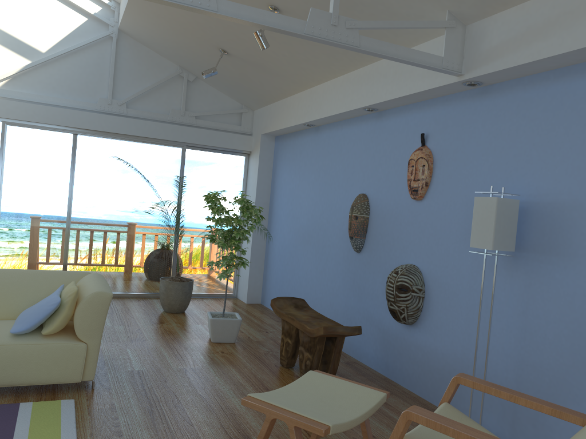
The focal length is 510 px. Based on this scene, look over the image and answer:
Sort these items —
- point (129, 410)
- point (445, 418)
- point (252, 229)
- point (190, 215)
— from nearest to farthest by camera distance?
point (445, 418) → point (129, 410) → point (252, 229) → point (190, 215)

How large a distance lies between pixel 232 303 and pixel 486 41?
14.8 feet

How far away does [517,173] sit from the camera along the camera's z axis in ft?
10.0

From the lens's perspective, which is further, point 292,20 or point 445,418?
point 292,20

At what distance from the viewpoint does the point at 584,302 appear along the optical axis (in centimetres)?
261

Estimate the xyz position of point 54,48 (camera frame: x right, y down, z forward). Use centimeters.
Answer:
(-275, -197, 585)

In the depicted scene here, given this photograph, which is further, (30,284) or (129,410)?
(30,284)

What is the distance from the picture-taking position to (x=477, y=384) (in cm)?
222

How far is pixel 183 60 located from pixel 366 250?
3.40 meters

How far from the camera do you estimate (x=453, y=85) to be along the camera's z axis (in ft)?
11.1

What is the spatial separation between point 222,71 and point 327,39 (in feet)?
10.9

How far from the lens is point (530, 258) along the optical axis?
9.58ft

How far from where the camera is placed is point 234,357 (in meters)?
4.24

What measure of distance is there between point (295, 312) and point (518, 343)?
176cm

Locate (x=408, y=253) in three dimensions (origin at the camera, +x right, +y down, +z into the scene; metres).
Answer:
(0.90, 0.26, 3.94)

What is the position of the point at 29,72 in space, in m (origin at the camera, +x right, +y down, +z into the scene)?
(-2.99, -1.67, 5.76)

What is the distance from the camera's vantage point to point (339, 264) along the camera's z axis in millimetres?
4895

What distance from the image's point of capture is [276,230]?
6.35m

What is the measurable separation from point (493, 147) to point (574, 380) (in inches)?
56.9

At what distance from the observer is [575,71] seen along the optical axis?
2744 millimetres

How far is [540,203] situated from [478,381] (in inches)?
47.0

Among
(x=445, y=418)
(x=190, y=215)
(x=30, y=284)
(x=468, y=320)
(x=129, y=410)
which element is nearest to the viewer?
(x=445, y=418)

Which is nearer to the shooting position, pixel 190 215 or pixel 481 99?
pixel 481 99
